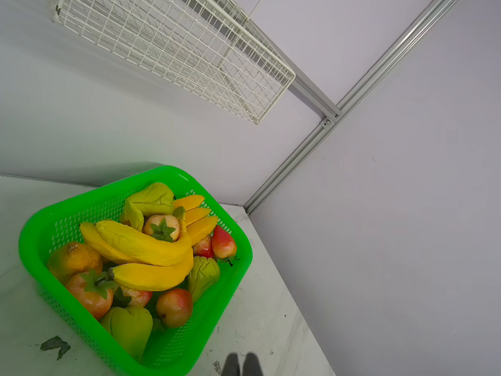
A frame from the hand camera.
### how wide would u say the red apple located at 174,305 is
Approx. 5.8 cm.

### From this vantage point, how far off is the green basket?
Approx. 39.7 cm.

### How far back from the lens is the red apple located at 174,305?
Approx. 44.0 cm.

